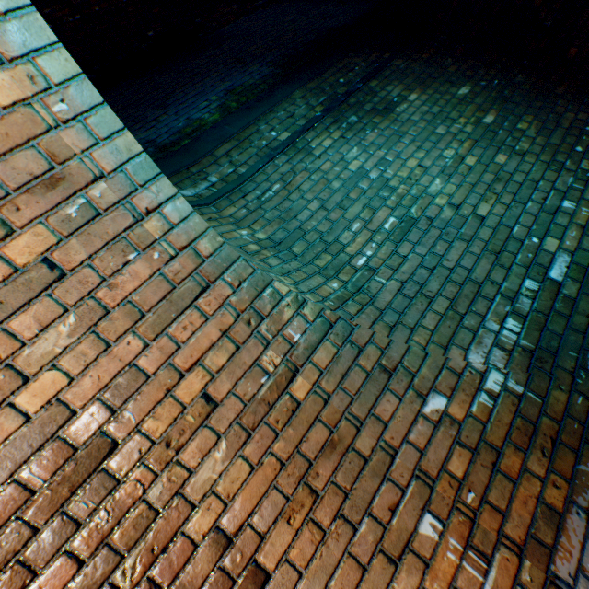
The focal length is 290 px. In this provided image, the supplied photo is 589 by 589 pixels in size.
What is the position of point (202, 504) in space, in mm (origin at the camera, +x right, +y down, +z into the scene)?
(-347, 798, 1117)

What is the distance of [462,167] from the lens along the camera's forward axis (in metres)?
2.37

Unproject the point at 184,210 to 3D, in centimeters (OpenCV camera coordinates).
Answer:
(-46, -35, 124)

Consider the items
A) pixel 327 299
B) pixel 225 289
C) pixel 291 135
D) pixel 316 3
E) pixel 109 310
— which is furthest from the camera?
pixel 316 3

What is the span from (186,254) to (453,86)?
337 cm

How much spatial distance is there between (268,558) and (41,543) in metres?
0.76

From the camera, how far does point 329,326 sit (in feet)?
4.76

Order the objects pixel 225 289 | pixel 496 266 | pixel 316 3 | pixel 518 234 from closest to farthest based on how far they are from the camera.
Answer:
pixel 225 289, pixel 496 266, pixel 518 234, pixel 316 3

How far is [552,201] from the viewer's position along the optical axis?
213 cm

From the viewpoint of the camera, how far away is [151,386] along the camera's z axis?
114 cm

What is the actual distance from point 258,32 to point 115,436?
16.4 feet

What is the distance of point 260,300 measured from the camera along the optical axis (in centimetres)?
137

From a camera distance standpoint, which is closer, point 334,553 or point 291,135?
point 334,553

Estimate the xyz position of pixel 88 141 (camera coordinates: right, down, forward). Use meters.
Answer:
(-0.73, -0.54, 1.04)

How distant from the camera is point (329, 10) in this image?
427 centimetres

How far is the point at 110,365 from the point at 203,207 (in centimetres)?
142

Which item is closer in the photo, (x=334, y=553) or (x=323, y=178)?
(x=334, y=553)

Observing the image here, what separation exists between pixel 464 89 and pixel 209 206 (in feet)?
9.32

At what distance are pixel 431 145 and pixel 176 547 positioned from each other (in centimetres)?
309

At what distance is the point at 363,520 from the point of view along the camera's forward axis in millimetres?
1187

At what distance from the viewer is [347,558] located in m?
1.13

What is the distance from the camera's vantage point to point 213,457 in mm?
1166
